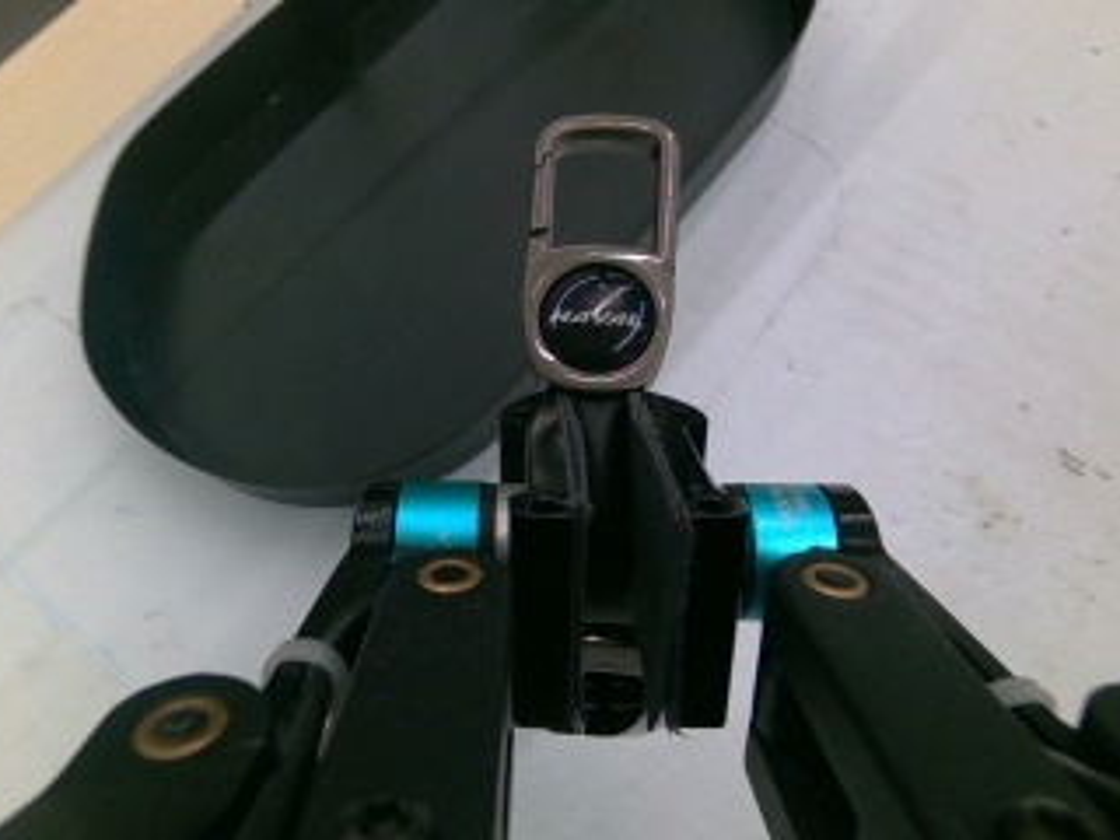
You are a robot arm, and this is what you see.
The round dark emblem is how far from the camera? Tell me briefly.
It's roughly 3.6 in from the lens.
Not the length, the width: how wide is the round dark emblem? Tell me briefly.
It's about 0.5 in across.
